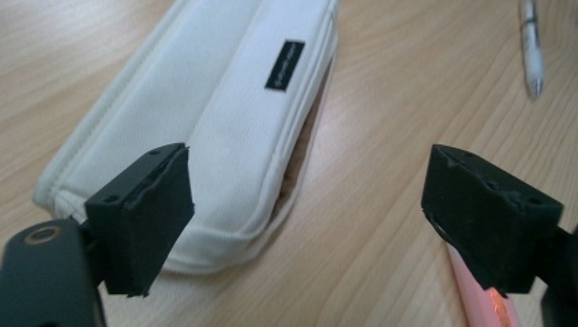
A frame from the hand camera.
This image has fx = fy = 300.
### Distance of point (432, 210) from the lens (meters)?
0.098 m

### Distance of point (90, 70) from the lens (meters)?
0.200 m

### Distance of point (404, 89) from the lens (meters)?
0.232 m

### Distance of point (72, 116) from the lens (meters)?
0.184 m

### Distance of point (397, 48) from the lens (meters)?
0.251 m

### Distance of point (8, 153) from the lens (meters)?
0.169 m

